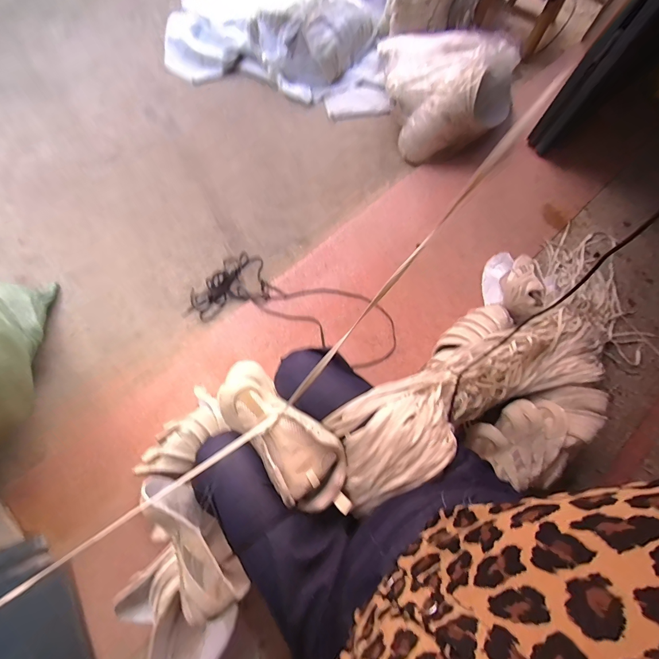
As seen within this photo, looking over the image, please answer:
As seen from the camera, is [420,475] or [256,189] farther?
[256,189]

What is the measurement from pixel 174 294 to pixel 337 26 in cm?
118.8

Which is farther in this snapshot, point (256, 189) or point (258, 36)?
point (258, 36)

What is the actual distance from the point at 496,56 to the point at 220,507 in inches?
54.87

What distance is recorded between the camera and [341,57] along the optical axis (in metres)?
1.337

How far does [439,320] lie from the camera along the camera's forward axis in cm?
104.2

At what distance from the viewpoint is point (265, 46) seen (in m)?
1.305

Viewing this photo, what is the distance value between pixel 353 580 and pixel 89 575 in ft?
2.543

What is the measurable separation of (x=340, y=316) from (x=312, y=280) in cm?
13.9

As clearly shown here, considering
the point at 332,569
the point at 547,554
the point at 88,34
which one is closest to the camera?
the point at 547,554

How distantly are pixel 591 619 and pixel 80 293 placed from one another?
125.8 centimetres

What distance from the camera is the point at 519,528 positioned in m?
0.227

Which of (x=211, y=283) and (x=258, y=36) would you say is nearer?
(x=211, y=283)

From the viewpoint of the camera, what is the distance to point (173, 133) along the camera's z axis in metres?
1.209

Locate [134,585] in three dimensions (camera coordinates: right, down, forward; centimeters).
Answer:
(-37.6, 49.4, 65.5)

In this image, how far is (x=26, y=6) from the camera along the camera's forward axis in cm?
150.8

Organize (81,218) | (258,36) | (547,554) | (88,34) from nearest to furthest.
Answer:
1. (547,554)
2. (81,218)
3. (258,36)
4. (88,34)

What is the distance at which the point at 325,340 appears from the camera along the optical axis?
99.1 centimetres

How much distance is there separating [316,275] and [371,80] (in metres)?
0.933

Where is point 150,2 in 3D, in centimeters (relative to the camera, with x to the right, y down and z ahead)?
(-79.4, -145.2, 150.8)

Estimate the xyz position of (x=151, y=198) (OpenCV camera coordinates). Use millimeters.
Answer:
(-590, -433, 1127)

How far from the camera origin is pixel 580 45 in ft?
5.183

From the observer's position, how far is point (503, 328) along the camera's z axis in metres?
0.895
